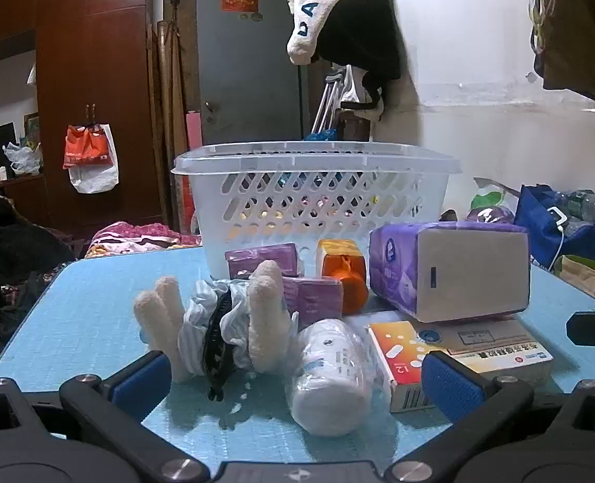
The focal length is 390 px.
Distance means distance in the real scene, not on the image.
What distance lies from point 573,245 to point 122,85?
240.3 centimetres

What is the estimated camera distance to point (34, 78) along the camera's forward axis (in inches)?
77.85

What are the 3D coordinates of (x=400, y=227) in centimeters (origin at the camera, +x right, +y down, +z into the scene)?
(7.5, -1.1, 27.9)

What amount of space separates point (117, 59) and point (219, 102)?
0.799 m

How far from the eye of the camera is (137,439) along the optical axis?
0.066 m

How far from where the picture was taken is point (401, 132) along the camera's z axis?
1514mm

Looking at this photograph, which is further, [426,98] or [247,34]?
[247,34]

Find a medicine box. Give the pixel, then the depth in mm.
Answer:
(500,347), 230 mm

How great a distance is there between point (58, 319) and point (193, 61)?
2606mm

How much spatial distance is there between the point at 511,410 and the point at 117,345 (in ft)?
0.929

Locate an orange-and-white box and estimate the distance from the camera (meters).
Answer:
(400, 365), 0.219 meters

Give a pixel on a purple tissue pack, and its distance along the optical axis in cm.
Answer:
(450,269), 24.5 cm

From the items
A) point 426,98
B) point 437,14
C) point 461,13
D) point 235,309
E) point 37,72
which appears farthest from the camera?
point 37,72

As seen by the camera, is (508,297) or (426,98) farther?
(426,98)

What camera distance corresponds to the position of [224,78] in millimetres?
2547

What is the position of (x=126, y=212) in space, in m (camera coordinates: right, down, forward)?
(-1.102, -0.200, 2.345)

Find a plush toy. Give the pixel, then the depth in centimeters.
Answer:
[222, 318], 22.5 centimeters

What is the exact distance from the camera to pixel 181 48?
8.303ft

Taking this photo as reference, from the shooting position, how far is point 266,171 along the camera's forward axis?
0.334 m

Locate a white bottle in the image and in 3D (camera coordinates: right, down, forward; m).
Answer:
(330, 376), at (0.016, 0.067, 0.186)

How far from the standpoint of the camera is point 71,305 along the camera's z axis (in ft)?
1.117

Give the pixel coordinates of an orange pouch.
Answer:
(344, 269)

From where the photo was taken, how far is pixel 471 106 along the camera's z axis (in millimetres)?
1086
